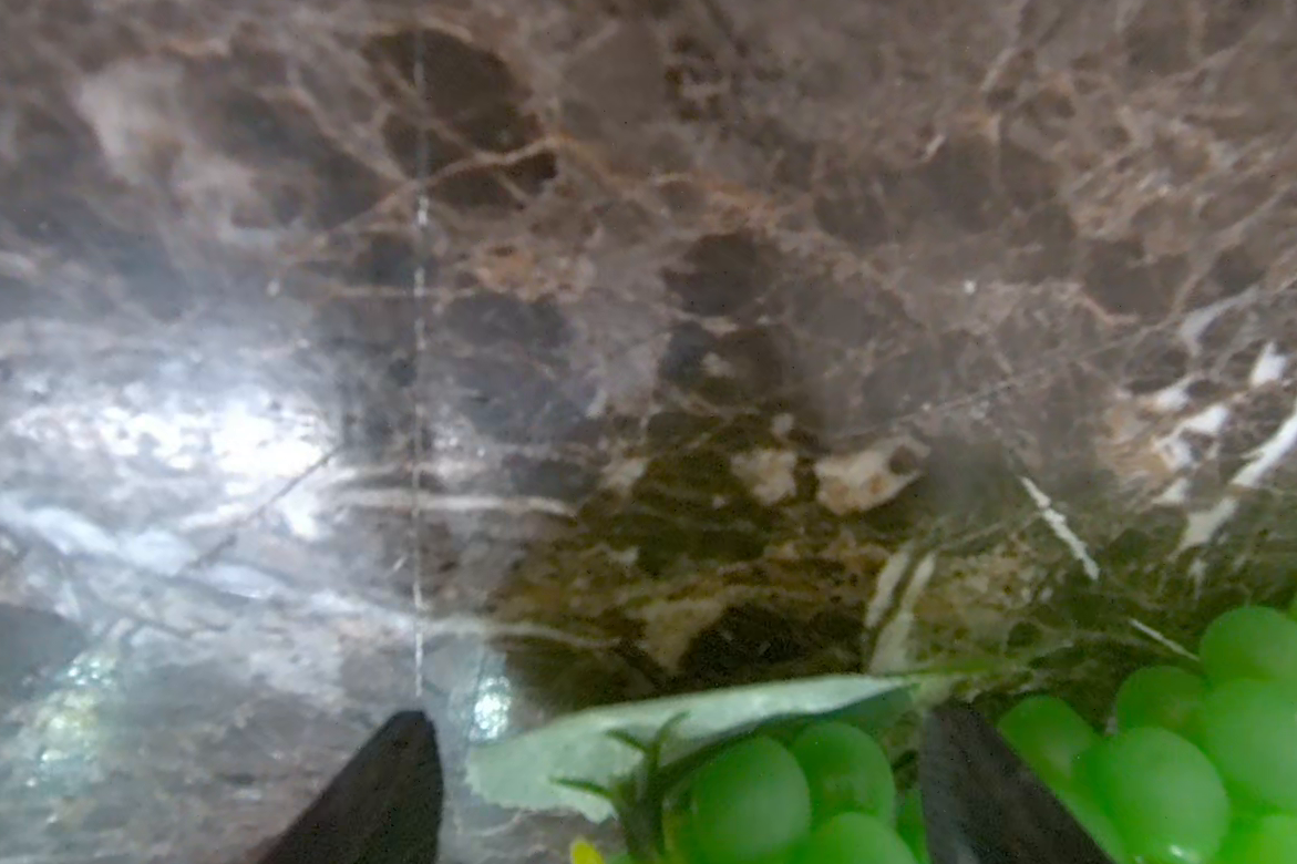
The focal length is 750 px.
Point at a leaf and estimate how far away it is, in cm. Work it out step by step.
Position in the image: (539, 769)
Opposite edges: (487, 801), (856, 675)
Apparent size = sqrt((856 - 487)**2 + (801 - 675)**2) = 390 px
Real size ~ 6.4 cm
Depth = focal length * real size / apparent size = 750 * 6.4 / 390 = 12.3 cm
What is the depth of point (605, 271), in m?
0.084
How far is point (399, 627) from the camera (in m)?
0.103
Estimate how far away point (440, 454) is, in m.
0.091
